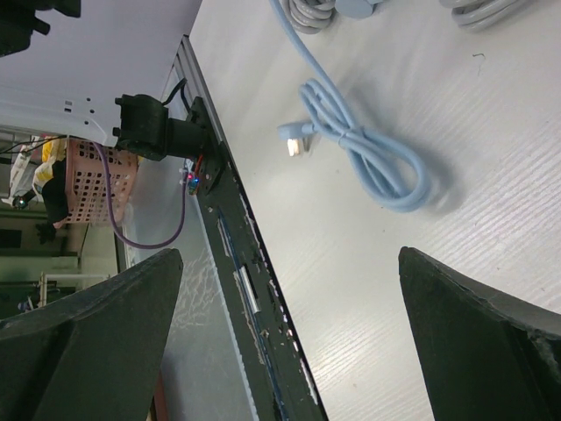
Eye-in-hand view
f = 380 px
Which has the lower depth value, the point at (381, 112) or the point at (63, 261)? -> The point at (381, 112)
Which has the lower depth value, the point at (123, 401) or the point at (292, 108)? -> The point at (123, 401)
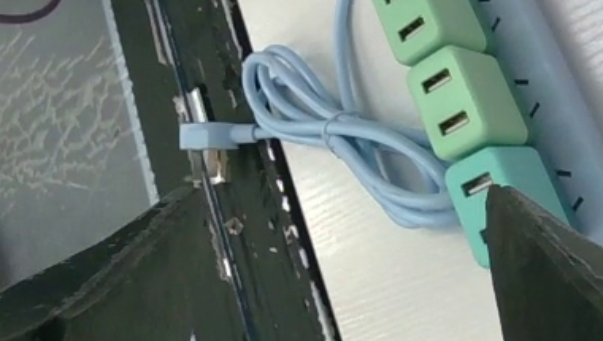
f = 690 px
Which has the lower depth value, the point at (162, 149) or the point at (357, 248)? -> The point at (357, 248)
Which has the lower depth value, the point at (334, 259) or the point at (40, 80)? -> The point at (334, 259)
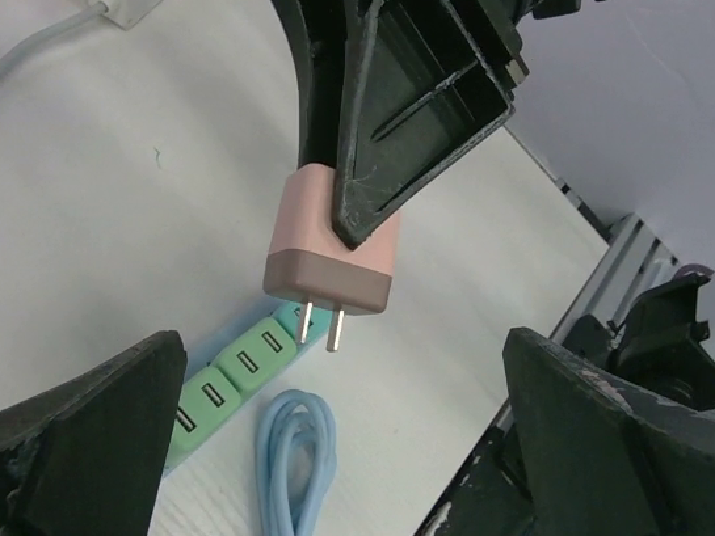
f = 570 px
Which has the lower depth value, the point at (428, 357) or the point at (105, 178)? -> The point at (105, 178)
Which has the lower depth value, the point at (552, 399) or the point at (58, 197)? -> The point at (552, 399)
